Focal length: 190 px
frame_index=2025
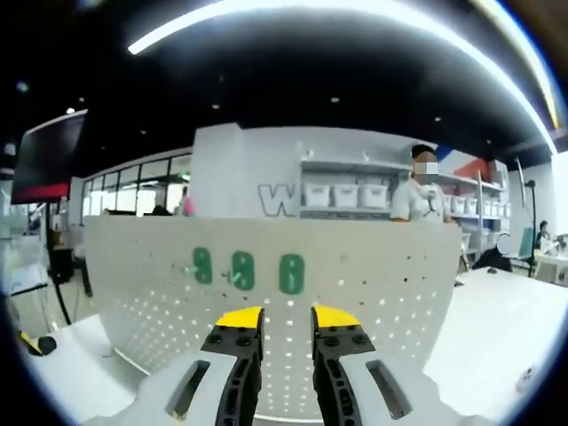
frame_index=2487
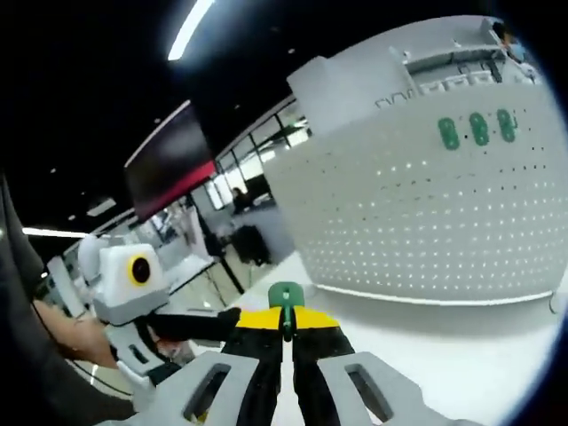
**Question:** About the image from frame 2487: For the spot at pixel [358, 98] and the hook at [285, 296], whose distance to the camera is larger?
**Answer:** Of the spot at pixel [358, 98] and the hook at [285, 296], the more remote from the camera is the spot at pixel [358, 98].

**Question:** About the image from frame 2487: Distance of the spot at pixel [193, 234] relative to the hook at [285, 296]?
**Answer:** The direct distance between the hook at [285, 296] and the spot at pixel [193, 234] works out to 871 mm.

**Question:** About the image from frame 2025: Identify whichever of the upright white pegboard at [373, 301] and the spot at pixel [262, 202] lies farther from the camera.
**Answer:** Between the upright white pegboard at [373, 301] and the spot at pixel [262, 202], the more distant from the lens is the spot at pixel [262, 202].

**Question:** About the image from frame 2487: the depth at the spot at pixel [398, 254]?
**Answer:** From the look of it, the spot at pixel [398, 254] is 300 mm from the camera.

